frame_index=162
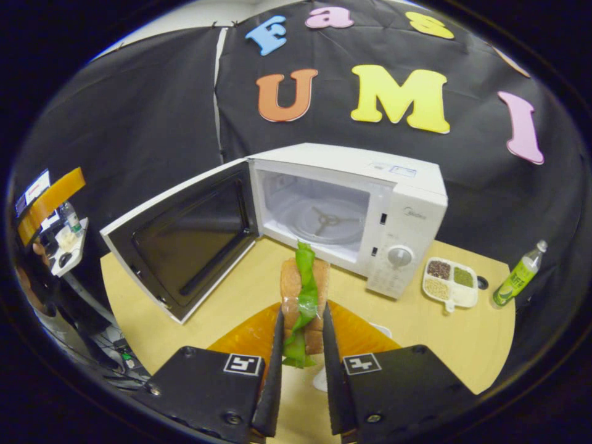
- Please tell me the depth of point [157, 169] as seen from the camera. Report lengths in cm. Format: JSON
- {"estimate_cm": 84.9}
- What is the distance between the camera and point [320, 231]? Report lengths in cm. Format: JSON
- {"estimate_cm": 53.1}
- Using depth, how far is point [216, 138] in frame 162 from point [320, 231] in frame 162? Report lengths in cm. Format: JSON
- {"estimate_cm": 77.3}
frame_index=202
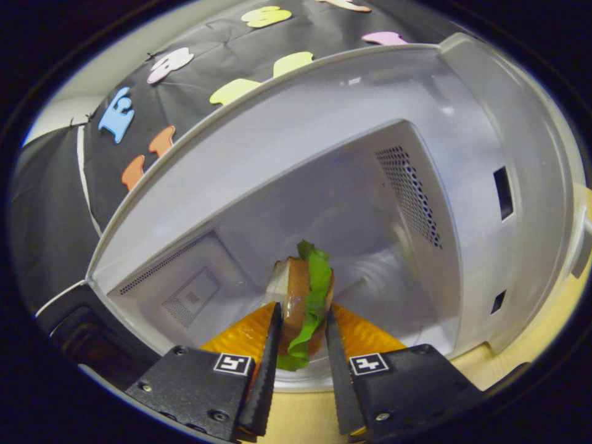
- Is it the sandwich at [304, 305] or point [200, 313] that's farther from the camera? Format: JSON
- {"estimate": "point [200, 313]"}
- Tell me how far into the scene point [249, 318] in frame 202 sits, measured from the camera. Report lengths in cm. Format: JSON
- {"estimate_cm": 11.4}
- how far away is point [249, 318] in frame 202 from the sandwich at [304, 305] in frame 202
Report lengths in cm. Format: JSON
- {"estimate_cm": 3.9}
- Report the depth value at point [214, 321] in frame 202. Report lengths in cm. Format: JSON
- {"estimate_cm": 26.1}
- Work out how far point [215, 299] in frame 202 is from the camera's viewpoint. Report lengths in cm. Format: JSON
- {"estimate_cm": 30.7}
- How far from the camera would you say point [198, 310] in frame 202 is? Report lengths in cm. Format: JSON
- {"estimate_cm": 25.0}
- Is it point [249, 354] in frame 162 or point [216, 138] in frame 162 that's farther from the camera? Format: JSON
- {"estimate": "point [216, 138] in frame 162"}
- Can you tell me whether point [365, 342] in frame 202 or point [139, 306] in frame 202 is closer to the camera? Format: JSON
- {"estimate": "point [365, 342] in frame 202"}
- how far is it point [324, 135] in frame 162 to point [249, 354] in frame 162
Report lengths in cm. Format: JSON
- {"estimate_cm": 73.4}
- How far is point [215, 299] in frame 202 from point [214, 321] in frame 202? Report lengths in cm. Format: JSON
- {"estimate_cm": 5.3}
